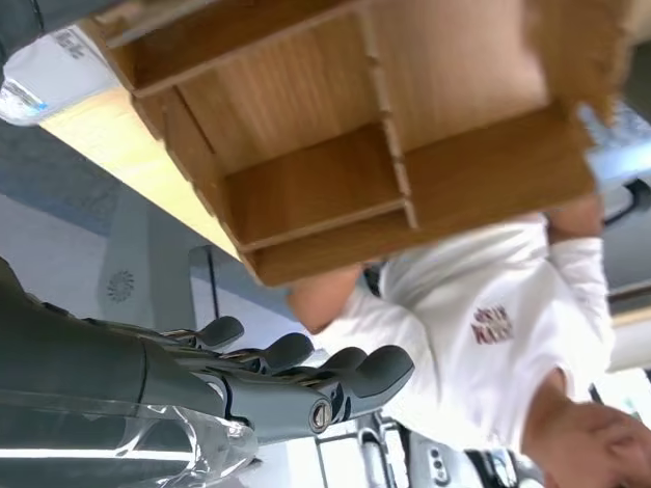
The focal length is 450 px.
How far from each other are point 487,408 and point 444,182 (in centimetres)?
65.5

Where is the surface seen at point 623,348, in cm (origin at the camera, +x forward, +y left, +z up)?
(271.0, -168.7, -59.7)

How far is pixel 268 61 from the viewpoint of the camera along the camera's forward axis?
23.1cm

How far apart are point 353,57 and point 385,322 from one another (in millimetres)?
561

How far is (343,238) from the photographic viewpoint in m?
0.273

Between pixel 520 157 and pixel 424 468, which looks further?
pixel 424 468

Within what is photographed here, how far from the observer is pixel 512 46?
24.9 centimetres

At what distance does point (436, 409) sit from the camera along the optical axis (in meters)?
0.807

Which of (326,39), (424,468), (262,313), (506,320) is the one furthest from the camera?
(262,313)

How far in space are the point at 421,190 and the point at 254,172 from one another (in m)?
0.101

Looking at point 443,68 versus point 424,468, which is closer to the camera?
point 443,68

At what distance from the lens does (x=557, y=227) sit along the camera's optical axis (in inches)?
37.64

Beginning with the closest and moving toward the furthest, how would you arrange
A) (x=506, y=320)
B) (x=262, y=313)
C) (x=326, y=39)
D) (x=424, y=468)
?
(x=326, y=39), (x=506, y=320), (x=424, y=468), (x=262, y=313)

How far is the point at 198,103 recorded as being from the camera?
0.241m

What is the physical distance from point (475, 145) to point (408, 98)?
0.168 feet

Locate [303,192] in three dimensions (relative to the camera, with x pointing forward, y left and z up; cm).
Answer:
(26.4, 1.3, 3.0)

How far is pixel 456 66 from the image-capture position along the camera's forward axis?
0.253 metres

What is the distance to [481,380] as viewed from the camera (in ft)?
2.641

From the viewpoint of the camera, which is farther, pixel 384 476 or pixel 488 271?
pixel 384 476

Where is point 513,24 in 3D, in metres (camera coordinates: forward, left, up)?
(0.241, -0.096, 0.113)

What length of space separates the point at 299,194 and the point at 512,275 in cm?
69.5

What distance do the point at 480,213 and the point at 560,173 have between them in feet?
0.155

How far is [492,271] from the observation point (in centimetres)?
84.4
